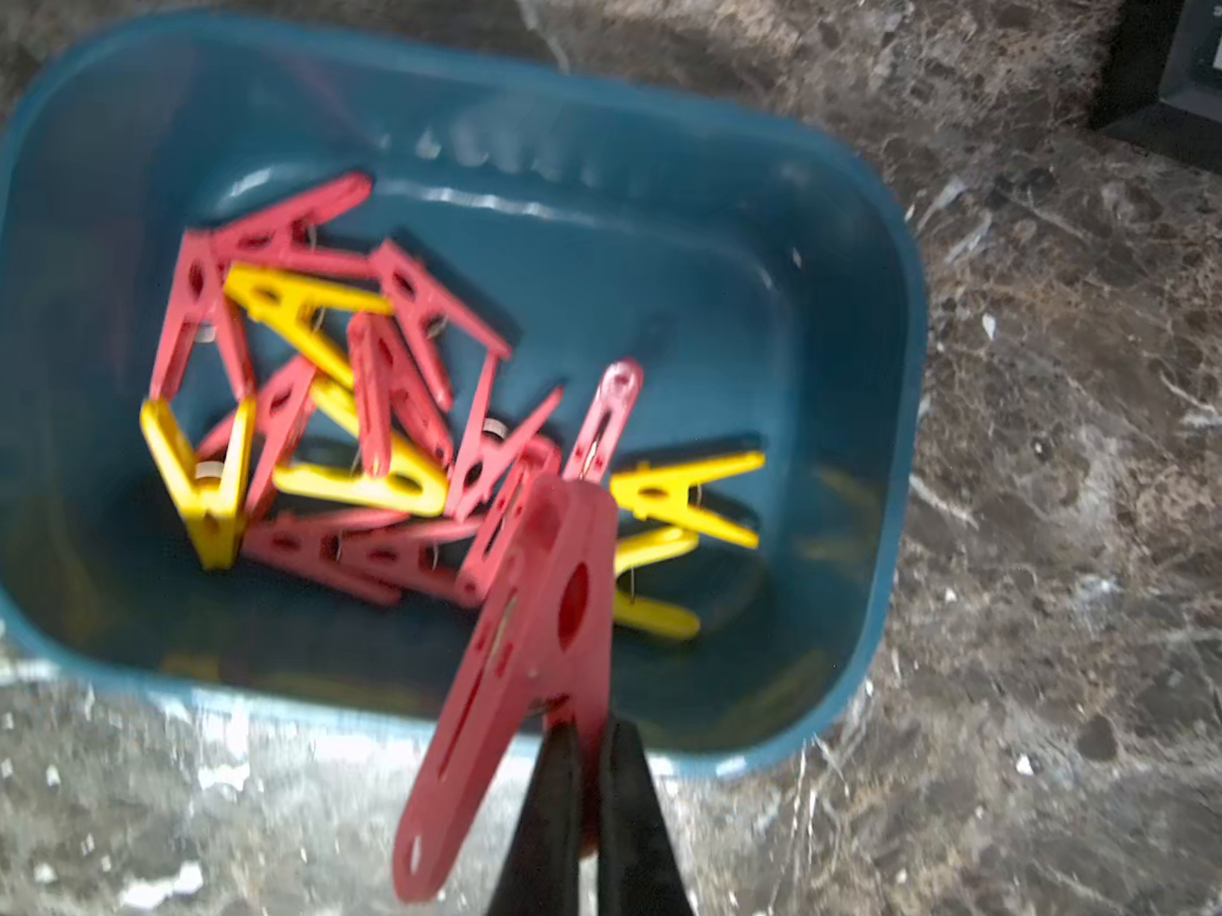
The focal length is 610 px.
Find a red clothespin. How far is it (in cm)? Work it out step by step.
Position in the image: (535, 661)
Opposite edges: (455, 676), (602, 732)
Span in pixels = √((602 − 455)² + (732 − 676)²) = 157 px
Physical span ≈ 2.3 cm
Distance from the camera = focal length × physical span ÷ span in pixels = 610 × 2.3 ÷ 157 = 8.9 cm
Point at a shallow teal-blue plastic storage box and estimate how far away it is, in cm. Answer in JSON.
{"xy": [667, 229], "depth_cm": 21.6}
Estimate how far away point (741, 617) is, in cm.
21.7
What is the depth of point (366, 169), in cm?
21.1
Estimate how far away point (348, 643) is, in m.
0.192
